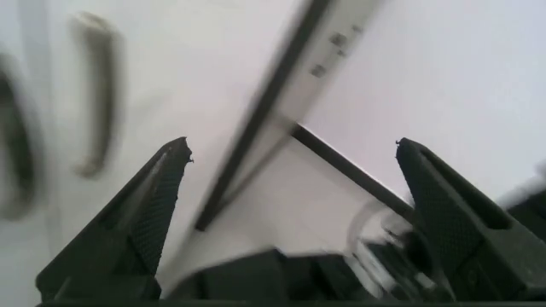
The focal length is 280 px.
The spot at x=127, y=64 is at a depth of 0.193 m.
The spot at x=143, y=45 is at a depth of 0.200 m.
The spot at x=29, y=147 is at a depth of 0.152 m.
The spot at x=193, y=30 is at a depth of 0.250 m.
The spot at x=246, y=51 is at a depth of 0.322 m.
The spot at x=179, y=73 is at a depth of 0.259 m.
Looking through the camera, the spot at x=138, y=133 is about 0.239 m away.
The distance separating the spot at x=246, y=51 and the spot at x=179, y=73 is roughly 0.096 m.
